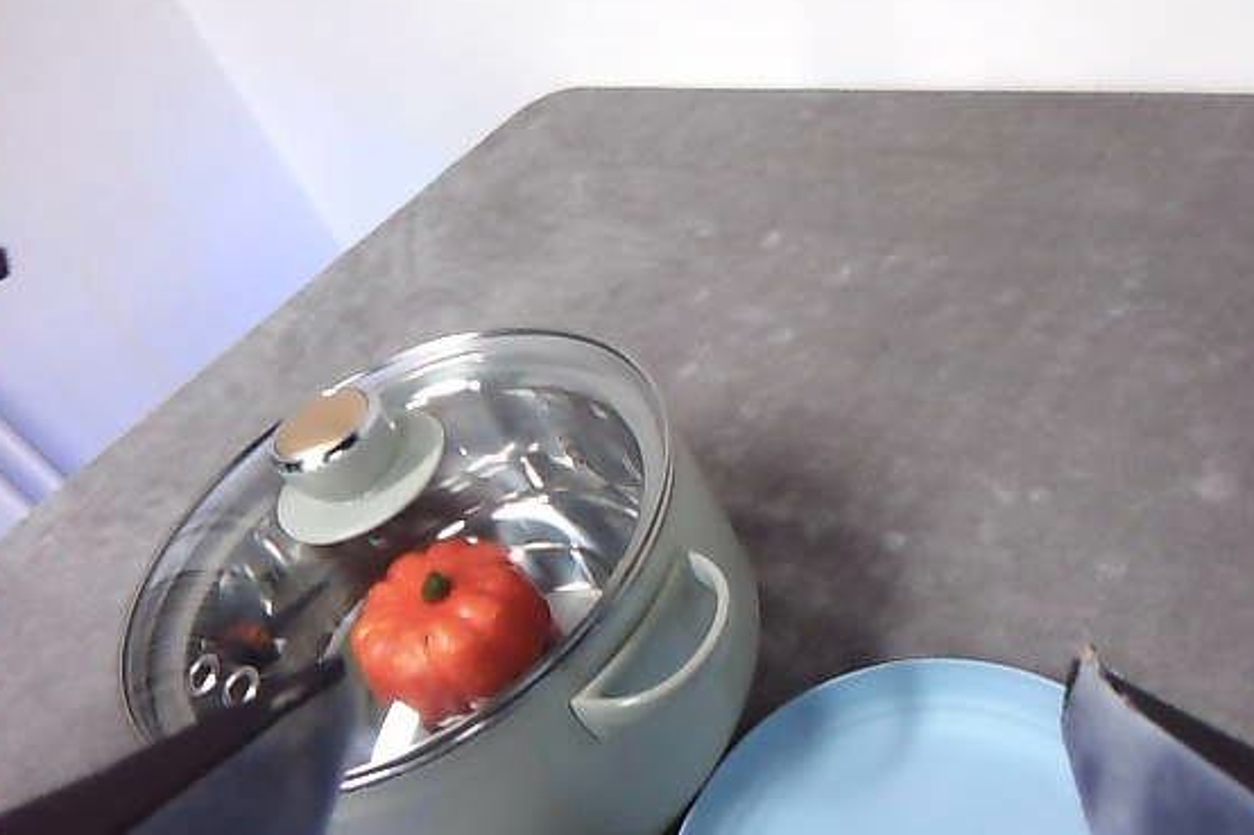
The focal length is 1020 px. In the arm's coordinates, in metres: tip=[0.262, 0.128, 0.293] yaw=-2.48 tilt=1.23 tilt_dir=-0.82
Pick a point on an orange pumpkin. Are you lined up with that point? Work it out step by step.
Orange pumpkin: at (449, 630)
Where the gripper would land if it went straight down: below the image
Error right in the image ~ -0.155 m
Error up in the image ~ 0.190 m
Image right, in the arm's axes = (cos(yaw), sin(yaw)) = (cos(-2.48), sin(-2.48)) = (-0.789, -0.614)
Image up, in the arm's axes = (-sin(yaw), cos(yaw)) = (0.614, -0.789)
Move = error right * image right + error up * image up = -0.155 * (-0.789, -0.614) + 0.190 * (0.614, -0.789) = (0.239, -0.055) m
New position = tip + move = (0.262, 0.128) + (0.239, -0.055) = (0.501, 0.073) m
Distance to move = sqrt(0.239**2 + (-0.055)**2) = 0.245 m
Lined up (within 0.02 m)? 0.245 >= 0.02, so no
